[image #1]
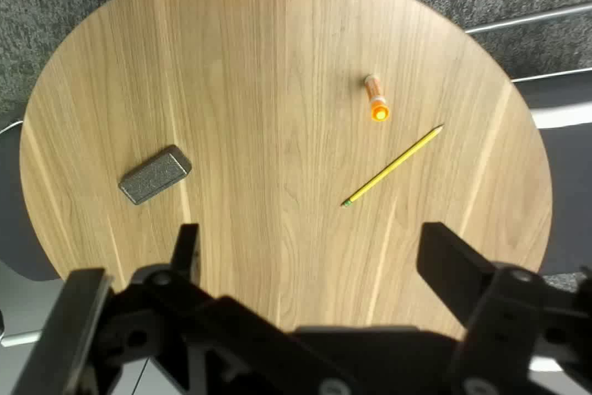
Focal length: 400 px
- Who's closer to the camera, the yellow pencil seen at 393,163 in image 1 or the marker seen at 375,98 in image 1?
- The marker.
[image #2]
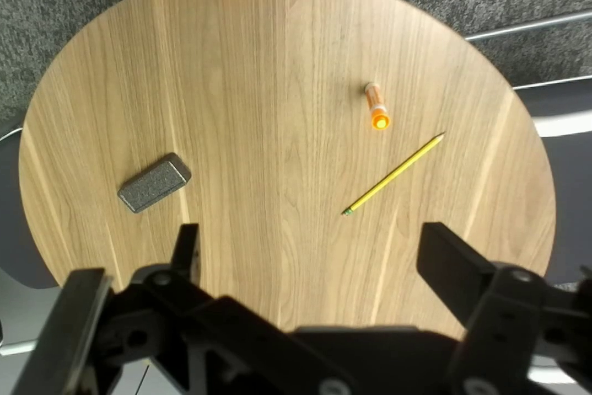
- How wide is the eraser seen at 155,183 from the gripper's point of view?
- 2.3 in.
